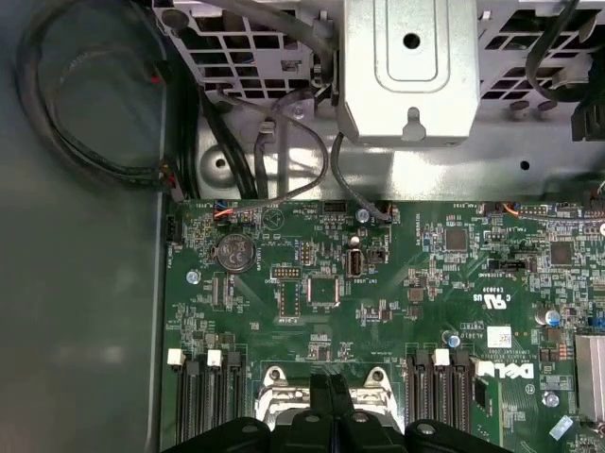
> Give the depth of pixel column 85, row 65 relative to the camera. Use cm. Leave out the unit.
13.7
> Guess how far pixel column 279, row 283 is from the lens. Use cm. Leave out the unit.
20.8
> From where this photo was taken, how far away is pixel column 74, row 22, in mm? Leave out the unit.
127
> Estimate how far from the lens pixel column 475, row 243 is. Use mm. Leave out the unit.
207
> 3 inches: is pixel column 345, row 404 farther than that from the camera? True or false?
true
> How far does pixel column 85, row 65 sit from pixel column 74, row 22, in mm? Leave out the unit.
15
